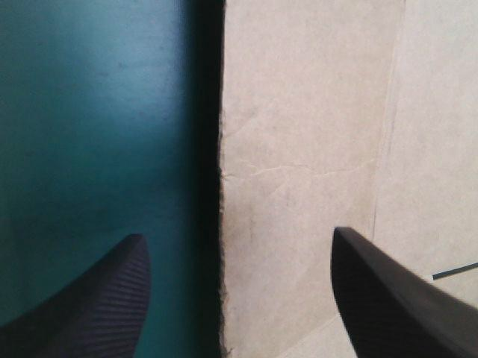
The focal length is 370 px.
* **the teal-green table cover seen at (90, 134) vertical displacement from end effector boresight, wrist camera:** Up 3 cm
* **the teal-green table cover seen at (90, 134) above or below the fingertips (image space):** Above
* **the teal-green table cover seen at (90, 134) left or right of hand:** Left
